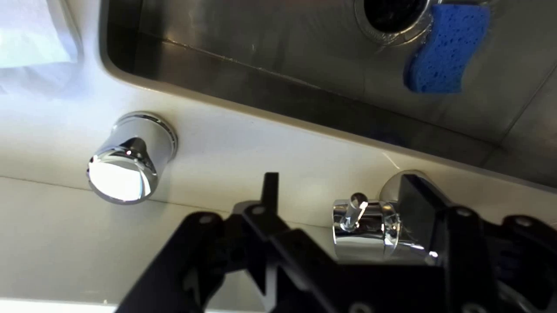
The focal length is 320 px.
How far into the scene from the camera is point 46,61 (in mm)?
173

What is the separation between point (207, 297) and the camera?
10.7cm

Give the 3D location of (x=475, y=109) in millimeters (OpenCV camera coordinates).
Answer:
(297, -73, 486)

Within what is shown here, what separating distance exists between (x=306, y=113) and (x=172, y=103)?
0.553ft

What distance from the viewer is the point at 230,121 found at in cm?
24.9

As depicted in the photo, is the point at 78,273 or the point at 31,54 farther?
the point at 78,273

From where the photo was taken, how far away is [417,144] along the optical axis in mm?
445

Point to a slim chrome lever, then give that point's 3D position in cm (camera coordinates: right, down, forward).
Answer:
(357,211), at (5.5, 3.9, 22.7)

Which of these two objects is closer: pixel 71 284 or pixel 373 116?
pixel 71 284

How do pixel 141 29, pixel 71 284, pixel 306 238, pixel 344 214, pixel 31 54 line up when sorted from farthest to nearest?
pixel 141 29 → pixel 344 214 → pixel 71 284 → pixel 31 54 → pixel 306 238

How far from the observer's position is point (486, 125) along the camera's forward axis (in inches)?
19.78

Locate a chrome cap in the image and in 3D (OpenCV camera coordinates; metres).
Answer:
[130,158], at (-0.090, 0.001, 0.191)

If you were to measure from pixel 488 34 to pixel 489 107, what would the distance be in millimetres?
113

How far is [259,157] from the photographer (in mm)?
269

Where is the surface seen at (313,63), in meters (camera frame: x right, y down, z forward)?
(0.043, -0.122, 0.412)

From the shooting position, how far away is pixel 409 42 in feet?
1.383

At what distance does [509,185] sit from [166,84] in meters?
0.362

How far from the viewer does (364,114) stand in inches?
17.09

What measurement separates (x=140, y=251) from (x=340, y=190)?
17.8 centimetres
